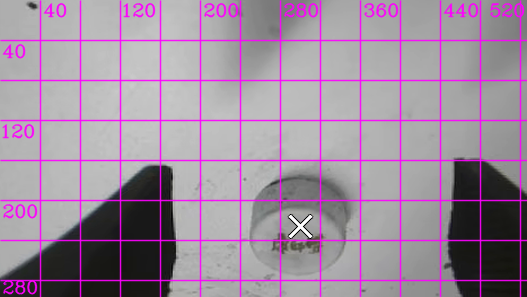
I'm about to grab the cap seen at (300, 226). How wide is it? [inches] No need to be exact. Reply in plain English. 1 inch wide.
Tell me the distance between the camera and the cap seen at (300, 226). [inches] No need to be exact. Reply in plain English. Close to 6 inches.
